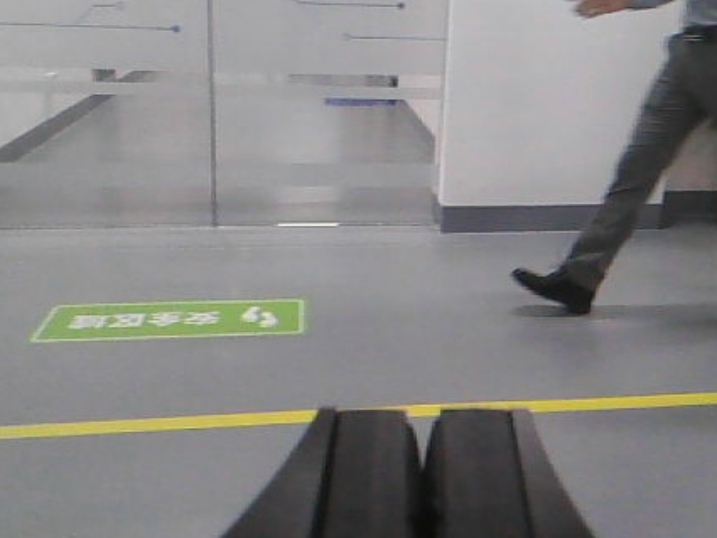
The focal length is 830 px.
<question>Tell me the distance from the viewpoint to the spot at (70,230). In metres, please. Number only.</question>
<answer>3.44</answer>
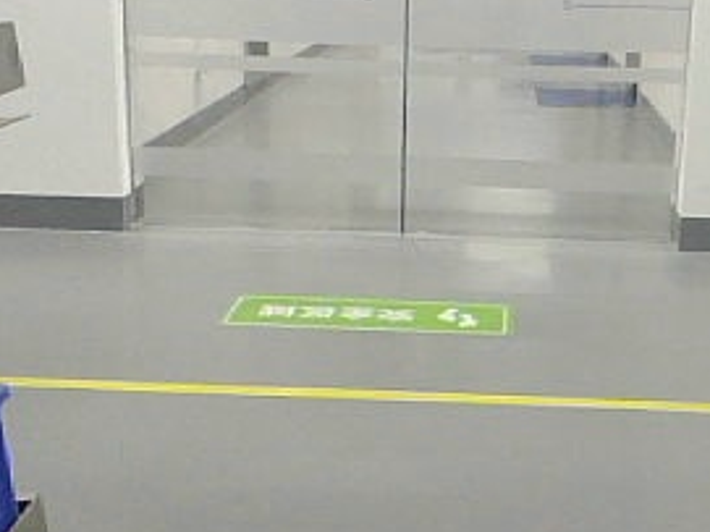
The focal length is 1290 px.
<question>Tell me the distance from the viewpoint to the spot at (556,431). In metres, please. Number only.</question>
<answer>2.64</answer>
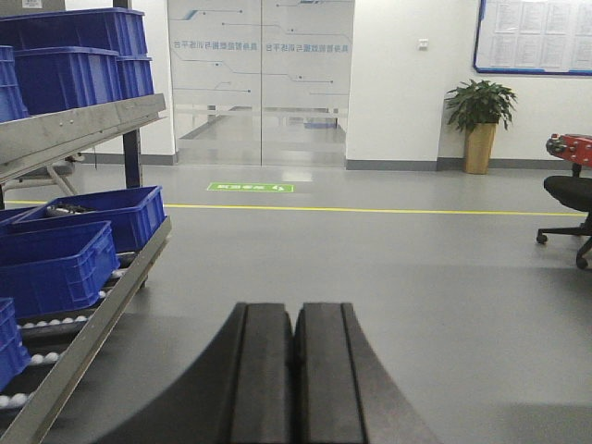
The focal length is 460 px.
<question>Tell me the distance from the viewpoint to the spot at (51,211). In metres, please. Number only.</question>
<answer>1.76</answer>
